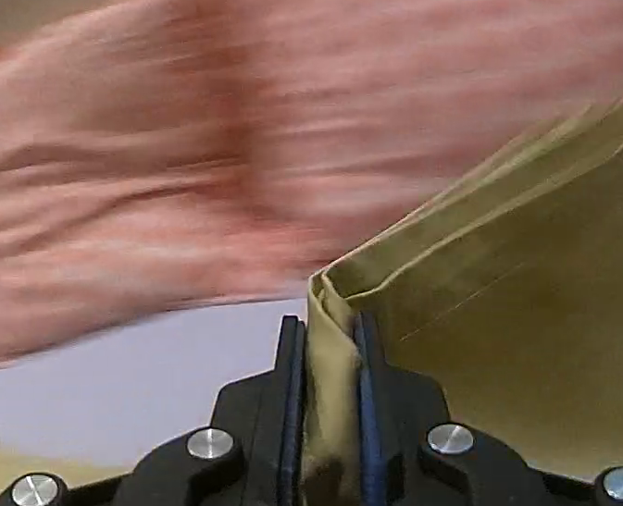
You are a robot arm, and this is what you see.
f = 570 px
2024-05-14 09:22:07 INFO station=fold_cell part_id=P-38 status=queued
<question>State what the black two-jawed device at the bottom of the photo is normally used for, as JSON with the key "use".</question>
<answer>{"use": "gripping and holding objects"}</answer>
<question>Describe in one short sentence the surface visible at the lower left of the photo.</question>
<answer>It is a plain, pale whitish surface with a yellowish area along its lower edge.</answer>
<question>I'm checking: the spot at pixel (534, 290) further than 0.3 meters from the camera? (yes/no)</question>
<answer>no</answer>
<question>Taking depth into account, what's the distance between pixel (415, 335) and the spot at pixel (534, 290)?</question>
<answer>around 0.033 meters</answer>
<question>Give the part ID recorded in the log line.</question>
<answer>P-38</answer>
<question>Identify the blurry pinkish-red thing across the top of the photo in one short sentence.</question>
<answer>It is a piece of wrinkled fabric.</answer>
